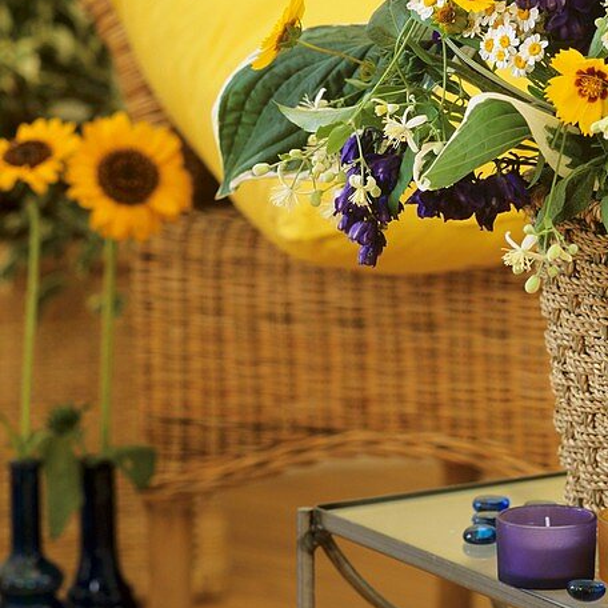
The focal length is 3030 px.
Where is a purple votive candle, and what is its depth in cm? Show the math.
Pixel: (546, 546)
Edge pixels: (496, 550), (595, 540)
Size in pixels = √((595 − 496)² + (550 − 540)²) = 100 px
Physical size ≈ 5.6 cm
Distance = focal length × physical size / size in pixels = 3030 × 5.6 / 100 = 169.7 cm
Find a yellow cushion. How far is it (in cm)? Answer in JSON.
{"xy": [222, 10], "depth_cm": 260.2}
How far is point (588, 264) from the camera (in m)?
1.736
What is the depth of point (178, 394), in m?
2.637
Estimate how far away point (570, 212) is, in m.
1.693
